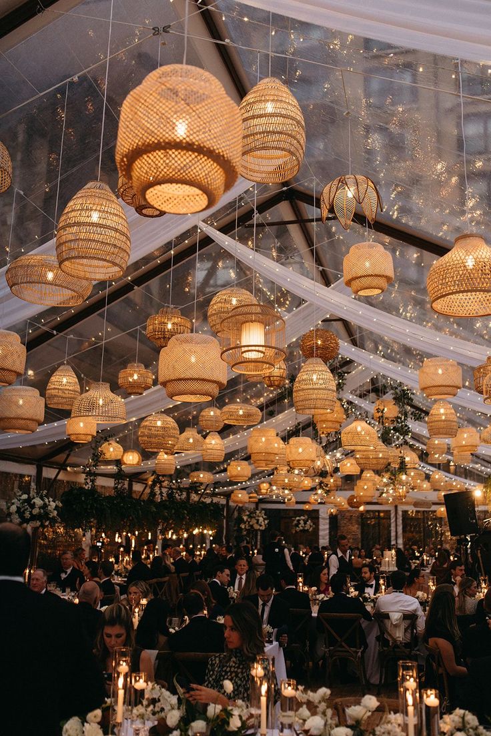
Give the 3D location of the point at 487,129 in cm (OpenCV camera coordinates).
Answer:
(189, -186, 530)

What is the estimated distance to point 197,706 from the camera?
288cm

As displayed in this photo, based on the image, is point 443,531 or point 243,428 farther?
point 443,531

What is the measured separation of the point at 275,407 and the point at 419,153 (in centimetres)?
1129

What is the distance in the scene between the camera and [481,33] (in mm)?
3053

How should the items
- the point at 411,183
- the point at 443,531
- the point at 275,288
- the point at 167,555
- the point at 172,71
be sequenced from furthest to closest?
the point at 443,531, the point at 167,555, the point at 275,288, the point at 411,183, the point at 172,71

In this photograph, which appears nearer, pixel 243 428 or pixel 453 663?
pixel 453 663

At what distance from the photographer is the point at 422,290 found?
8859 mm

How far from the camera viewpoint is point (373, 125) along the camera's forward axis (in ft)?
19.9

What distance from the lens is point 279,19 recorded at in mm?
5441

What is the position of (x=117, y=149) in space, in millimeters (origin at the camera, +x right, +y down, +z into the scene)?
(-444, -761, 2361)

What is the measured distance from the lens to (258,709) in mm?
2729

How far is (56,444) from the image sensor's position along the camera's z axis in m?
14.0

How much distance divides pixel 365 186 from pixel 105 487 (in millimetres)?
13045

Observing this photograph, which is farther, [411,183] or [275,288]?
[275,288]

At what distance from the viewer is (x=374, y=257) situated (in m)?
5.53

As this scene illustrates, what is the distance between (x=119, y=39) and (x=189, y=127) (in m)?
4.22

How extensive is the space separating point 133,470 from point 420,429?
22.6 ft

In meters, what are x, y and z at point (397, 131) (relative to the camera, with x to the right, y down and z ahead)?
(1.32, -2.07, 5.92)

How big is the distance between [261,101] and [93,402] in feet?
12.8

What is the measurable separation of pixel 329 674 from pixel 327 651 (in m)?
0.73

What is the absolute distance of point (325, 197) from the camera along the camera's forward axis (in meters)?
5.95

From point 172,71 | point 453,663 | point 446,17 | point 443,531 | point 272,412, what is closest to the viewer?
point 172,71
